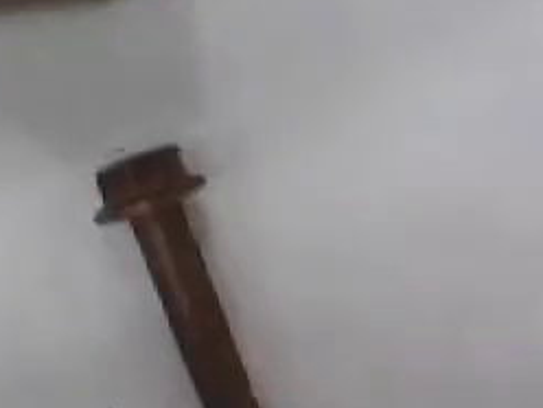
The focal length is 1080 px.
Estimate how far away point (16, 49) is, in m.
0.20
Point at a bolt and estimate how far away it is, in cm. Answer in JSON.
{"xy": [145, 189], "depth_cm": 18.5}
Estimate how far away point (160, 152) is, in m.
0.20
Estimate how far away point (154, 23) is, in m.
0.20
